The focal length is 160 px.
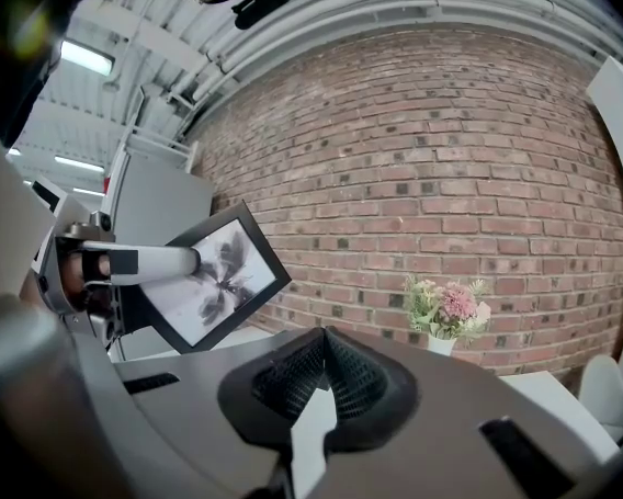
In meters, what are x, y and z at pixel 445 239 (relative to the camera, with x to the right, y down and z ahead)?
(0.406, -0.028, 0.412)

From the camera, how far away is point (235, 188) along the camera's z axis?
0.932 m

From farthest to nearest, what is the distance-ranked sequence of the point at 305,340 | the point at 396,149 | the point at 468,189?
the point at 396,149
the point at 468,189
the point at 305,340

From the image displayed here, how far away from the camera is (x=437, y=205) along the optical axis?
42.7cm

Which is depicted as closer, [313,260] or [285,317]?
[313,260]

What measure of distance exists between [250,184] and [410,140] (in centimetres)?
79.5

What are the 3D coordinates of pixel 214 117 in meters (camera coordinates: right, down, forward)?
(-1.031, -1.344, 1.314)

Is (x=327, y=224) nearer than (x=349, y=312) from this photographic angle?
No

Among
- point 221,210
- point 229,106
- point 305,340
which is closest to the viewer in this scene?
point 305,340

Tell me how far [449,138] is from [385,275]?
21.16 inches

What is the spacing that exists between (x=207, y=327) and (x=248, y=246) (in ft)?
0.326

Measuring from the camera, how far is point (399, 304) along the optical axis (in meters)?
0.473

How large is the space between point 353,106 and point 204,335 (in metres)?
0.890

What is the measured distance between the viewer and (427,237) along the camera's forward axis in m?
0.441

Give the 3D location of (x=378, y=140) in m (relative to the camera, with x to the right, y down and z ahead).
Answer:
(0.250, -0.411, 0.524)

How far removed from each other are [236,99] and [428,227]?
1.822m

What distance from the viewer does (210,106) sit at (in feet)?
4.711

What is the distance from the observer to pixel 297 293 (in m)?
0.664

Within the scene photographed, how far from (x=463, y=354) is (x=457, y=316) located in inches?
12.94

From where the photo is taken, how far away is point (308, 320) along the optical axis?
0.634 m

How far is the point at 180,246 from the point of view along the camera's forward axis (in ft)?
0.469

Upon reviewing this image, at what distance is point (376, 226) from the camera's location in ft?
1.712

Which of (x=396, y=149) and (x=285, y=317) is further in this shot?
(x=285, y=317)
